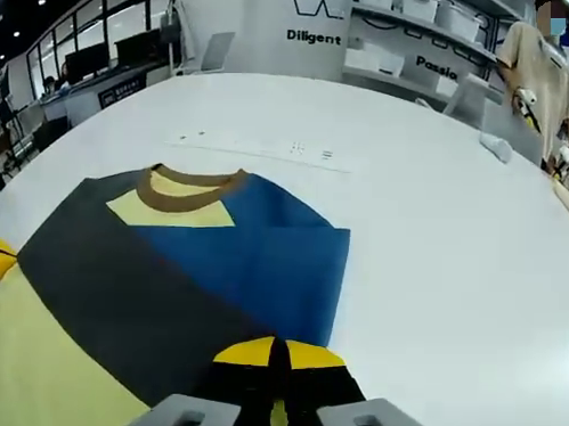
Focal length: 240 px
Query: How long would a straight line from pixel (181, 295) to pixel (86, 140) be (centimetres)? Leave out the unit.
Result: 49.0
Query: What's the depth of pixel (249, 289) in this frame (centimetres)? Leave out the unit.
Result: 16.3
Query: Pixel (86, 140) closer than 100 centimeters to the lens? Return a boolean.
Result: true
